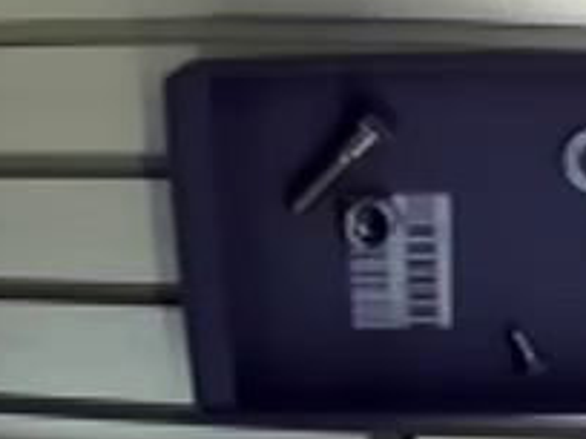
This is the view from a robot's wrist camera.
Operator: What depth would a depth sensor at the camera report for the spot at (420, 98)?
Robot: 38 cm
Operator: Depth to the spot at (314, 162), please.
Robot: 39 cm
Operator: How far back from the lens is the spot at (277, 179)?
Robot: 39 cm
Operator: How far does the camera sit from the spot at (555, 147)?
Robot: 37 cm
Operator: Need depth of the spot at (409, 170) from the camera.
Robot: 38 cm
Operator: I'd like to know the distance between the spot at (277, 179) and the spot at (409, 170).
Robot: 5 cm
